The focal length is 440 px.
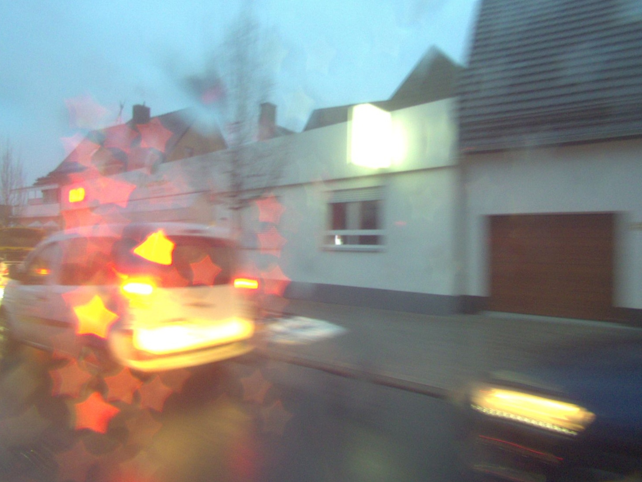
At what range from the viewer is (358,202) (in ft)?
37.6

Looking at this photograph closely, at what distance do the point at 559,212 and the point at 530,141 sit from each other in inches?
60.4

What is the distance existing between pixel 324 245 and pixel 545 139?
5.75 m

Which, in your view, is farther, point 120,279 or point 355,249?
point 355,249

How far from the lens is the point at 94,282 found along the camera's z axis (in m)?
4.46

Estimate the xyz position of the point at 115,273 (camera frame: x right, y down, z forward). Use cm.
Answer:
(-226, 35, 468)

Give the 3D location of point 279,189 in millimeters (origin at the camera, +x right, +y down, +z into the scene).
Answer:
(-1270, -1522, 13264)

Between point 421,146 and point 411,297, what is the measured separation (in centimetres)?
337

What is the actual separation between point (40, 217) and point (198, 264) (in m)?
35.3

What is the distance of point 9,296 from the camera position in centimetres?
574

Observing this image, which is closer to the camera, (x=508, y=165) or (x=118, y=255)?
(x=118, y=255)

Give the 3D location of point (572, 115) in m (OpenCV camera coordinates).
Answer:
(4.93, -2.40, 8.95)

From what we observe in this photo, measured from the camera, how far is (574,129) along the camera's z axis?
345 inches

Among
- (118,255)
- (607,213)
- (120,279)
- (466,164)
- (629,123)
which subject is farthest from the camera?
(466,164)

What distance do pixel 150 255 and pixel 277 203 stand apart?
9.21m

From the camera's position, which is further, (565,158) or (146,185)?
(146,185)

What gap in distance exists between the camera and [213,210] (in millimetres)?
15343

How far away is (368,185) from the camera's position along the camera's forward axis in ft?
36.8

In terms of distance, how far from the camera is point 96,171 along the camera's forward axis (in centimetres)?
2987

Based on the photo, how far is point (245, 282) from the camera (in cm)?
520

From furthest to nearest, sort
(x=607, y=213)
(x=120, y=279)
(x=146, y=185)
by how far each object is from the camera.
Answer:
(x=146, y=185) → (x=607, y=213) → (x=120, y=279)

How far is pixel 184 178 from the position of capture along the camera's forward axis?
651 inches

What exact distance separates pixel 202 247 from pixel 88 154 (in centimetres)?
3331
